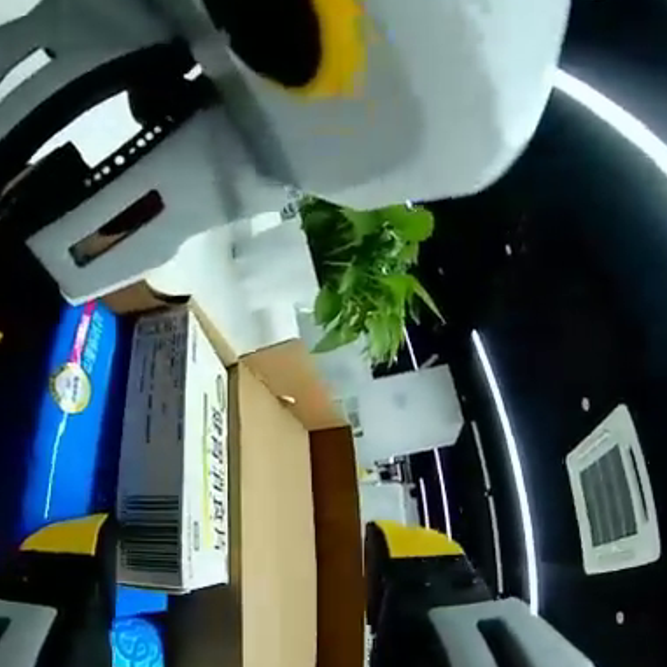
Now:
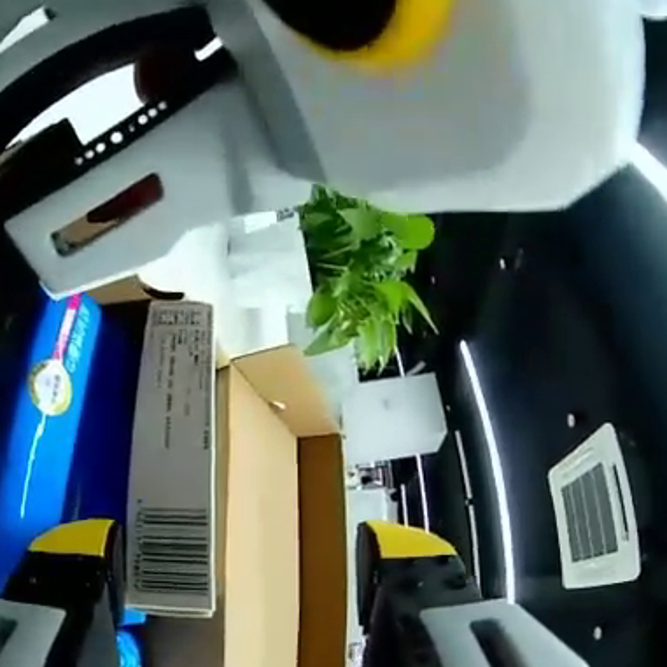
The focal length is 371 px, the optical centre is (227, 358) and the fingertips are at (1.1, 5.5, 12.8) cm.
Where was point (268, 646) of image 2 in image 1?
[287, 638]
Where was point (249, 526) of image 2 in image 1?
[264, 518]
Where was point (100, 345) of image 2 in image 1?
[116, 347]
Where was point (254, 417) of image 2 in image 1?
[265, 412]
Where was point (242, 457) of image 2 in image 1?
[254, 451]
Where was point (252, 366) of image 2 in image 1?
[260, 362]
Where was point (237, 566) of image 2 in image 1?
[253, 559]
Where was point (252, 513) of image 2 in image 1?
[267, 506]
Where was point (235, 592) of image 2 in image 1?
[251, 584]
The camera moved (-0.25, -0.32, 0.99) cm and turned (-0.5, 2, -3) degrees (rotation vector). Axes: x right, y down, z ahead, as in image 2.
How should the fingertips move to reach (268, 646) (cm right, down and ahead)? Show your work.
Match in image 1: (287, 638)
Lens distortion: too large to triangulate
Estimated depth: about 17.6 cm
Right of the camera: about 2.5 cm
Down from the camera: about 17.7 cm
Offset = (right, down, depth) - fingertips = (2.5, 17.7, 17.6) - (1.1, 5.5, 12.8) = (1.4, 12.2, 4.8) cm
Between the fingers? no
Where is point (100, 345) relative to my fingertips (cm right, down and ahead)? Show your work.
Match in image 1: (116, 347)
Lens distortion: small
Without the rotation = (116, 347) rotated by (0.5, -2, 3) degrees = (103, 337)
Disparity in y = 337 - 345 = -8 px, too small to triangulate
Estimated depth: about 14.4 cm
Right of the camera: about -5.2 cm
Down from the camera: about -0.5 cm
Offset = (right, down, depth) - fingertips = (-5.2, -0.5, 14.4) - (1.1, 5.5, 12.8) = (-6.3, -6.0, 1.6) cm
Between the fingers? no
